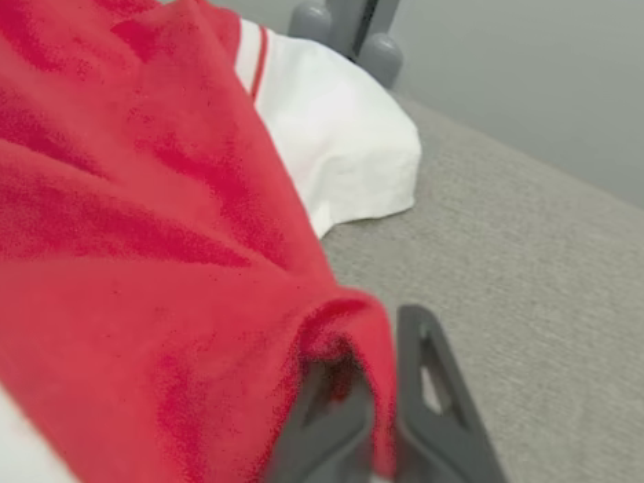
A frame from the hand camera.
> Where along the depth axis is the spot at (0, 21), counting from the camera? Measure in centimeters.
25.7cm
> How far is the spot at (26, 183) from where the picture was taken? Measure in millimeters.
185mm
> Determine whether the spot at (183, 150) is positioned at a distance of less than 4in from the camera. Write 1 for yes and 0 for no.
0
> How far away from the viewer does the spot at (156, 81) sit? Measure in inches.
9.8in
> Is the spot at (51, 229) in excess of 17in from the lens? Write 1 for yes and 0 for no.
0
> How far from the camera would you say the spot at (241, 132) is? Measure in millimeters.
223mm
